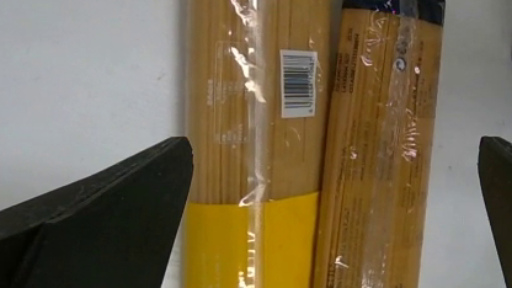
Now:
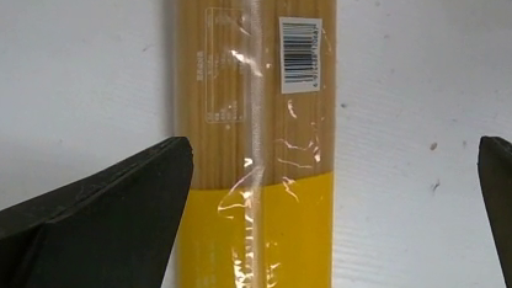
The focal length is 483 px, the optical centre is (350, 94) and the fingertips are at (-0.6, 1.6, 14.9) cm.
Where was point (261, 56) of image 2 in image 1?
[264, 84]
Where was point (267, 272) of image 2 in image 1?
[266, 283]
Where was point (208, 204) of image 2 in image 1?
[214, 218]
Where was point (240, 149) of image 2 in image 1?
[244, 167]
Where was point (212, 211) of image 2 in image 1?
[218, 224]
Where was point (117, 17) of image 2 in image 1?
[136, 49]
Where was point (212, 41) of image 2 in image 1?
[221, 70]
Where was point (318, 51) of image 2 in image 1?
[313, 80]
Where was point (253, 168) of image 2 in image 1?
[255, 185]
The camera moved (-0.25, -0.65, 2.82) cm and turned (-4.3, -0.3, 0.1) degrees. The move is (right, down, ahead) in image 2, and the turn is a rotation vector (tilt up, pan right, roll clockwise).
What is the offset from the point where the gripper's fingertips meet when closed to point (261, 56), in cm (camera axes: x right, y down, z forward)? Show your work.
In image 1: (264, 84)
Lens distortion: small
Corrected for the turn = (264, 84) rotated by (4.3, 0.3, -0.1) degrees = (266, 48)
Disparity in y = 48 - 56 = -8 px, too small to triangulate
Estimated depth ≈ 23.2 cm
Right of the camera = (x - centre x) * depth / focal length = (261 - 350) * 23.2 / 483 = -4.3 cm
Down from the camera = (y - centre y) * depth / focal length = (56 - 94) * 23.2 / 483 = -1.8 cm
Offset = (right, down, depth) - fingertips = (-4.3, -1.8, 23.2) - (-0.6, 1.6, 14.9) = (-3.7, -3.4, 8.3) cm
Between the fingers? no
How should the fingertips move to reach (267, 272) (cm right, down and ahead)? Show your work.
In image 1: (266, 283)
Lens distortion: small
Corrected for the turn = (266, 283) rotated by (4.3, 0.3, -0.1) degrees = (271, 242)
Disparity in y = 242 - 272 = -30 px
Pixels from centre = 242 - 94 = 148 px
Depth = (focal length * move down - pixels from centre * move ahead) / disparity = (483 * (-0.65) - 148 * 2.82) / (-30) = (-313.95 - 417.36) / (-30) = -731.31 / (-30) = 24.4 cm
Right of the camera = (x - centre x) * depth / focal length = (267 - 350) * 24.4 / 483 = -4.2 cm
Down from the camera = (y - centre y) * depth / focal length = (272 - 94) * 24.4 / 483 = 9.0 cm
Offset = (right, down, depth) - fingertips = (-4.2, 9.0, 24.4) - (-0.6, 1.6, 14.9) = (-3.6, 7.4, 9.5) cm
Between the fingers? no
